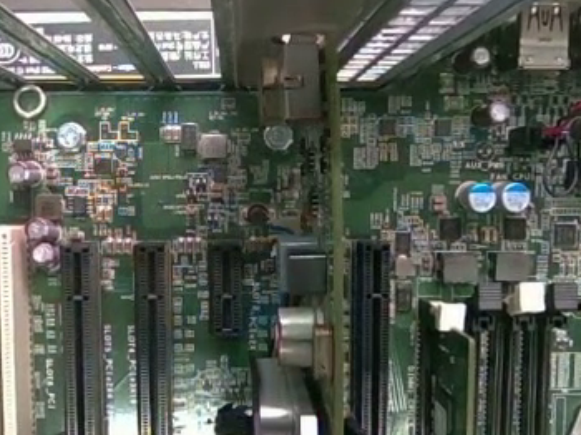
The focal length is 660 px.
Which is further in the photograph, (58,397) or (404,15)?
(58,397)

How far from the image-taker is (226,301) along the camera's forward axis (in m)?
0.18

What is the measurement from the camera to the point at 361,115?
7.37 inches

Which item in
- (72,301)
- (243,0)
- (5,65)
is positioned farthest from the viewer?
(72,301)

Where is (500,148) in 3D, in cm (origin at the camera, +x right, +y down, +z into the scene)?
(6.0, -2.0, 19.1)

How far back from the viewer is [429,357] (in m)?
0.19

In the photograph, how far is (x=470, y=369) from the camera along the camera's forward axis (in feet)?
0.52

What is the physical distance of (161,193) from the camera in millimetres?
183

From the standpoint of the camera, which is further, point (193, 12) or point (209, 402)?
point (209, 402)

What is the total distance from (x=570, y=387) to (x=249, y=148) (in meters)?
0.12

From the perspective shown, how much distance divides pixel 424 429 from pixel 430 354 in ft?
0.07

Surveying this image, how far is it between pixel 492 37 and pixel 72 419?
157 mm

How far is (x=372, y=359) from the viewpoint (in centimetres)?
18.4

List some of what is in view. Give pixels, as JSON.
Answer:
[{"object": "gpu", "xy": [317, 317]}]

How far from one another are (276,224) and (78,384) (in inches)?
2.86

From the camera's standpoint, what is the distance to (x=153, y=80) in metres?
0.17

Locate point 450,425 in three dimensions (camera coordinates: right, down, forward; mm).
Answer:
(42, 54, 173)

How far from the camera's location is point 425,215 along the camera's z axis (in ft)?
0.62
